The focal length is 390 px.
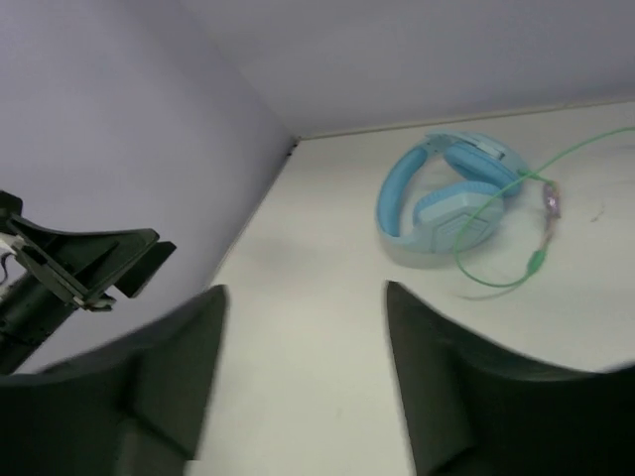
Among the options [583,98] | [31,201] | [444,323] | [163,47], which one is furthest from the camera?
[163,47]

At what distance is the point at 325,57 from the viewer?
0.728m

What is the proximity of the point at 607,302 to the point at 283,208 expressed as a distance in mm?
590

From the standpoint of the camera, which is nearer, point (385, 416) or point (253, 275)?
point (385, 416)

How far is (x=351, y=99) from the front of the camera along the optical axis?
2.608ft

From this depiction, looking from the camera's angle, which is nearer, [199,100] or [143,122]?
[143,122]

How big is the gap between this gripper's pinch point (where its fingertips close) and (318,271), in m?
0.510

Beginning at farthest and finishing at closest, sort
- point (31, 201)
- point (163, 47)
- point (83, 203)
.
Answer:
point (163, 47) → point (83, 203) → point (31, 201)

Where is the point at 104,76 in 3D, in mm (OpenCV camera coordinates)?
(-391, -299, 706)

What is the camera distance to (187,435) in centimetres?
10.3

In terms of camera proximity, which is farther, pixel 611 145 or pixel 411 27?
pixel 411 27

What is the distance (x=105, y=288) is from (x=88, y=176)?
45.0 centimetres

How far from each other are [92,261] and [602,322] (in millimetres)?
489

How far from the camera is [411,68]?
2.168 feet

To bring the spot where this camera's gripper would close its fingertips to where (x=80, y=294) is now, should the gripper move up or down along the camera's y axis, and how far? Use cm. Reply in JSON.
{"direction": "down", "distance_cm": 2.8}

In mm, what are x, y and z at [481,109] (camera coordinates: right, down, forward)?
(277, -224, 665)

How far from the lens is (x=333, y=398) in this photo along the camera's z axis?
50.5 cm

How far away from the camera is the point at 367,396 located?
479 millimetres

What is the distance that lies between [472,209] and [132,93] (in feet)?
2.151

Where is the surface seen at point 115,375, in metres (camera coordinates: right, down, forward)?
(-0.036, 0.024, 0.069)

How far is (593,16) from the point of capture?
1.534 feet

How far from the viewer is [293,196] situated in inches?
33.03

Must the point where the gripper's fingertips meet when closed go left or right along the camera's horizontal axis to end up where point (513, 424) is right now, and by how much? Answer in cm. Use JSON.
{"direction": "right", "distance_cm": 3.1}

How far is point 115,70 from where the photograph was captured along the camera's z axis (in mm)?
717

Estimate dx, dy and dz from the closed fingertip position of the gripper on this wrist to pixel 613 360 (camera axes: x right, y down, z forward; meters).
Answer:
(0.277, 0.092, 0.210)

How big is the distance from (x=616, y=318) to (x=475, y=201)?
0.580 ft

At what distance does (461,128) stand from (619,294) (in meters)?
0.373
